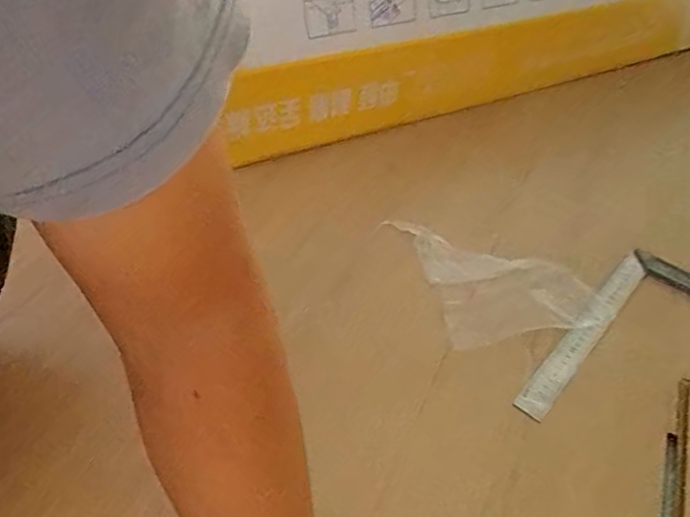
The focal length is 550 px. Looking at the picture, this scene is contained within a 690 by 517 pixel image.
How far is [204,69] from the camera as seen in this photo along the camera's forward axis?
194 millimetres

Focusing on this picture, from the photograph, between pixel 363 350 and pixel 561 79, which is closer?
pixel 363 350

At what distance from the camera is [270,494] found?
28.9cm

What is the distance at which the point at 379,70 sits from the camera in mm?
775

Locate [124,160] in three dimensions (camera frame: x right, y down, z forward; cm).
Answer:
(-7.6, -3.4, 18.7)

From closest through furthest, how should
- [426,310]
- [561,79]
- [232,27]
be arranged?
[232,27]
[426,310]
[561,79]

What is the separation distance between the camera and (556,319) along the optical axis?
57.4cm

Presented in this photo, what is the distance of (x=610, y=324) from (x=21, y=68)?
0.571 metres

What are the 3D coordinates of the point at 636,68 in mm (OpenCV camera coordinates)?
(492, -322, 967)

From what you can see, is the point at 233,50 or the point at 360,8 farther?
the point at 360,8

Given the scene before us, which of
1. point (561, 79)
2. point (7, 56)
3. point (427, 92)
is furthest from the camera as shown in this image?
point (561, 79)

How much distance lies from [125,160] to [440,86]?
2.422 ft

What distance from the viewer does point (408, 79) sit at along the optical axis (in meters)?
0.819

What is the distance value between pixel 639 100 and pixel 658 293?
0.514 m

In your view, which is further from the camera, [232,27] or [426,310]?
[426,310]

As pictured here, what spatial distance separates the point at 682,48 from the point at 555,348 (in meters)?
0.716

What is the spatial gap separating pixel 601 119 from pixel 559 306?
20.45 inches

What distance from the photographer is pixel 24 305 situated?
51.5 centimetres

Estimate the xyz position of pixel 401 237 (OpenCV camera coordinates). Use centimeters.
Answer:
(6.7, -2.5, 67.4)

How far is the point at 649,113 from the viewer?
97.1cm

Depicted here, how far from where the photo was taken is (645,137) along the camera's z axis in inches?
38.61

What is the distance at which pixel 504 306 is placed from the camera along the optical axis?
1.911 feet

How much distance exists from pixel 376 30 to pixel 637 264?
1.427 ft
